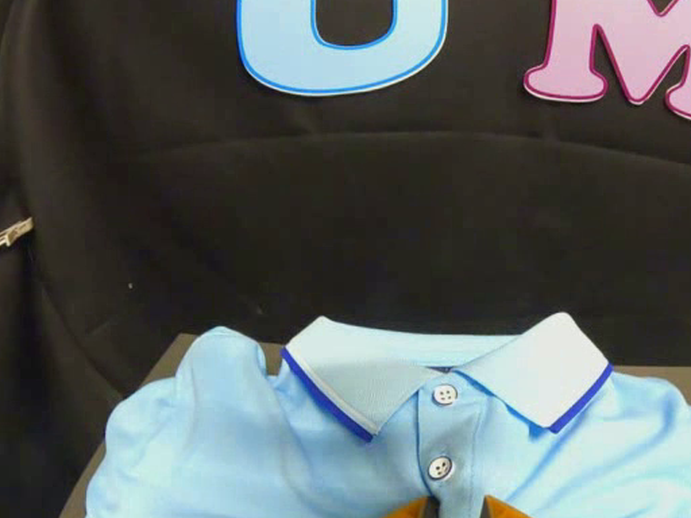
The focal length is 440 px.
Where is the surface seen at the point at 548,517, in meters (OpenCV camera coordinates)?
(0.067, 0.106, 0.116)

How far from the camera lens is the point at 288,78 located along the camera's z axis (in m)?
0.570

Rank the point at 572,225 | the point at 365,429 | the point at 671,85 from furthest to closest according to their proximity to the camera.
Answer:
the point at 572,225
the point at 671,85
the point at 365,429

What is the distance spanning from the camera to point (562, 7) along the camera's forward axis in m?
0.433

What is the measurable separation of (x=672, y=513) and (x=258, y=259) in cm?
71.7

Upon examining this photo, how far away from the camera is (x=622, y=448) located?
0.135 metres

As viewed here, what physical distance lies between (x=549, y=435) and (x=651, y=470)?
0.160ft

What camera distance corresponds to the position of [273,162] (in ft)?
2.132

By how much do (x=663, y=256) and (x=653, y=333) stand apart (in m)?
0.196

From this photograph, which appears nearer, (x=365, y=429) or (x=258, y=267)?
(x=365, y=429)

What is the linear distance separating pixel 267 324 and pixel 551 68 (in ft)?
2.293

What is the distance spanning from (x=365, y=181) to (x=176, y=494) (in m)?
0.552

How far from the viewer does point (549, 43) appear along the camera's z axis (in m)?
0.468

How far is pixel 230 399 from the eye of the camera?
20.2 centimetres

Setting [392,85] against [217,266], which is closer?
[392,85]

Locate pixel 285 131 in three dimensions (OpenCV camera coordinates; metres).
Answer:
(-0.098, -0.216, 0.620)

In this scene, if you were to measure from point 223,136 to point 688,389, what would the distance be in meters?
0.680

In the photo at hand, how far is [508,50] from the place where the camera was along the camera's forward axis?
49.1 cm

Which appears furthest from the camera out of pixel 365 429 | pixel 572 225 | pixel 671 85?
pixel 572 225

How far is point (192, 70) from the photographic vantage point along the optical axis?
0.583 meters

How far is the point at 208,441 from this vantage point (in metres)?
0.182

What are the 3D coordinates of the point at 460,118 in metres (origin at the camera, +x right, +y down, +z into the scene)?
(0.146, -0.228, 0.559)

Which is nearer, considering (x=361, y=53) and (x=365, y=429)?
(x=365, y=429)
